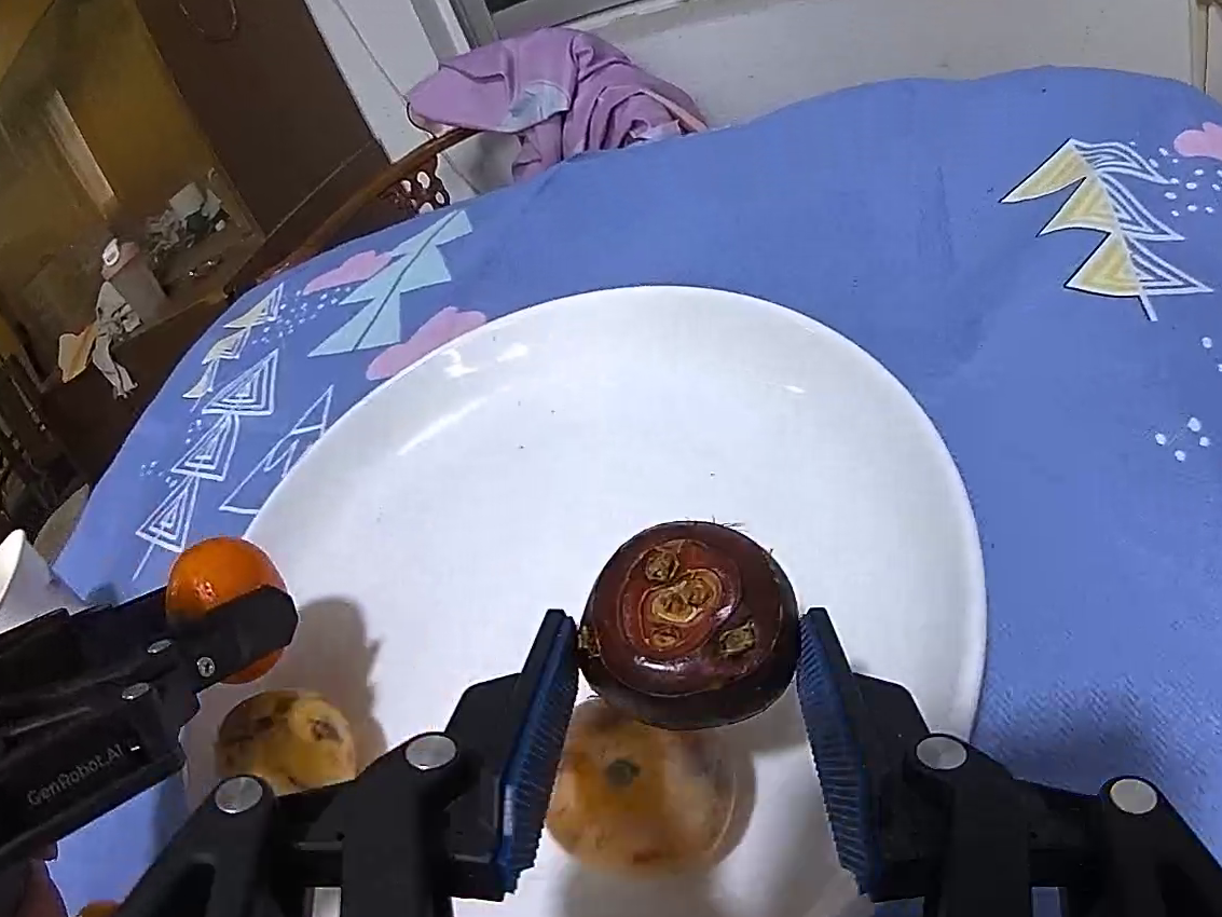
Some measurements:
Question: Work out how far the dark mangosteen is from the camera's viewpoint. [cm]
Answer: Its depth is about 11.1 centimetres.

Question: Can I get the width of the dark mangosteen? [cm]
Answer: Approximately 3.8 centimetres.

